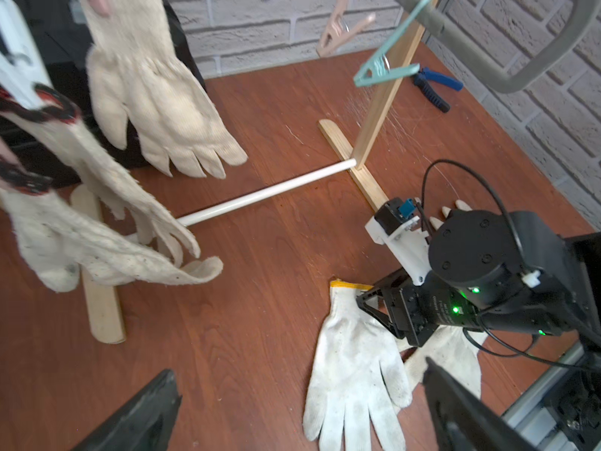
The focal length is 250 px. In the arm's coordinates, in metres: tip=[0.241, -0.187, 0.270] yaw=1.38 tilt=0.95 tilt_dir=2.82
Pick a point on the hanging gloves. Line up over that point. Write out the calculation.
Hanging gloves: at (66, 242)
Spot straight below the gripper: (270, 371)
Offset right in the picture ≈ -0.166 m
Offset up in the picture ≈ 0.084 m
Picture right, in the arm's axes = (cos(yaw), sin(yaw)) = (cos(1.38), sin(1.38)) = (0.190, 0.982)
Picture up, in the arm's axes = (-sin(yaw), cos(yaw)) = (-0.982, 0.190)
Move = offset right · picture right + offset up · picture up = -0.166 · (0.190, 0.982) + 0.084 · (-0.982, 0.190) = (-0.114, -0.147) m
New position = tip + move = (0.241, -0.187) + (-0.114, -0.147) = (0.127, -0.334) m
Length of the move = √((-0.114)² + (-0.147)²) = 0.186 m
Lined up already (within 0.02 m)? 0.186 ≥ 0.02, so no
